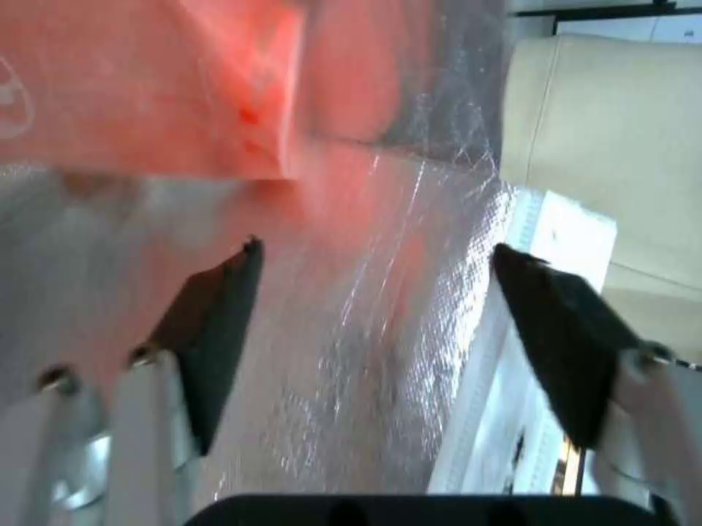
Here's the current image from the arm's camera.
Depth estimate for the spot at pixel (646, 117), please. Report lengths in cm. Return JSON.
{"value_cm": 48.6}
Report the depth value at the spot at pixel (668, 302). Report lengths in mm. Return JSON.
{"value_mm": 511}
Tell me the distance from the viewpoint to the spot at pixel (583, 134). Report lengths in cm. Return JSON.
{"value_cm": 52.1}
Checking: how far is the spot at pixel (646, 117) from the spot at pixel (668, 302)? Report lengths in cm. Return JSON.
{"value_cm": 20.3}
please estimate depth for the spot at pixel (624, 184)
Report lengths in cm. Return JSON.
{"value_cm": 49.8}
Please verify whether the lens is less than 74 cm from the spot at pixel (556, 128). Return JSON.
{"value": true}
